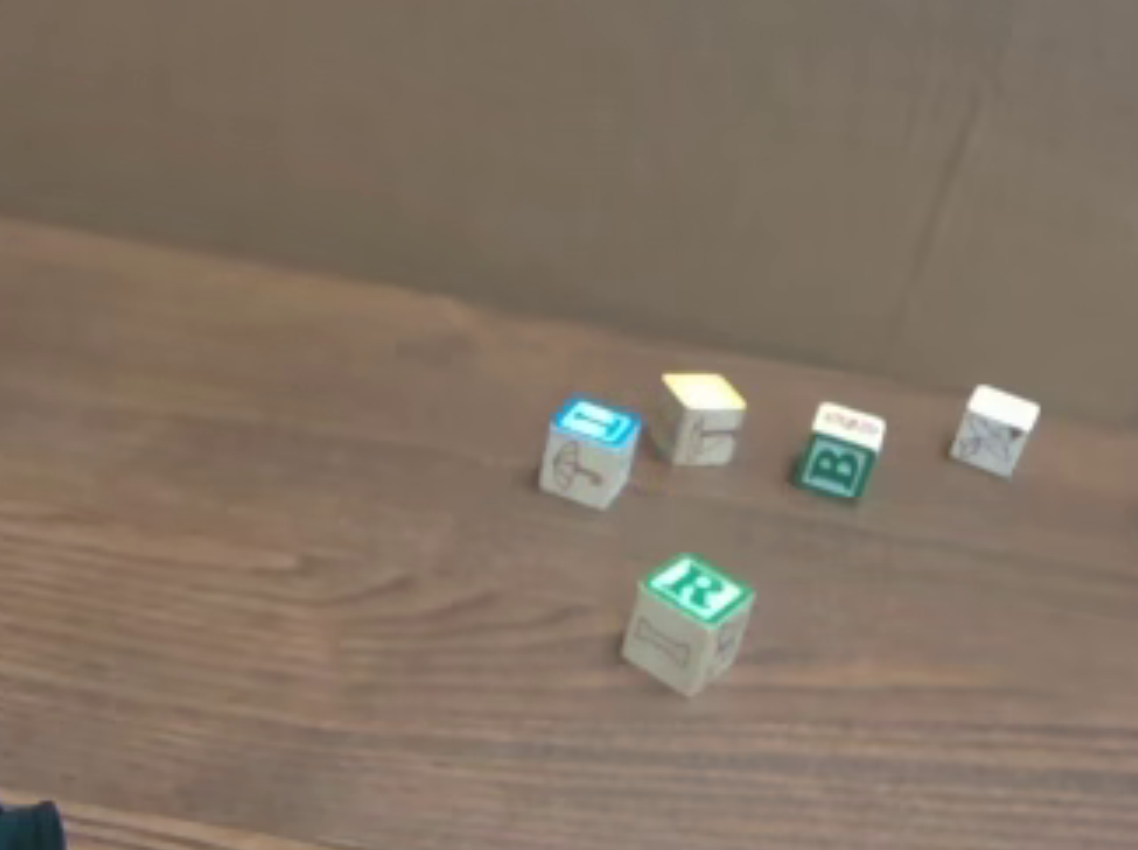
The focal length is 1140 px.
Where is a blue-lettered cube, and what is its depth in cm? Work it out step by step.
Location: (590, 431)
Edges: (577, 503), (601, 404)
Size in the image = √((601 - 577)² + (503 - 404)²) = 102 px
Physical size ≈ 4.1 cm
Distance from the camera = focal length × physical size / size in the image = 1140 × 4.1 / 102 = 45.8 cm
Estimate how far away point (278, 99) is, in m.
0.590
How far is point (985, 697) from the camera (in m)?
0.400
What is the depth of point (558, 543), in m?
0.435
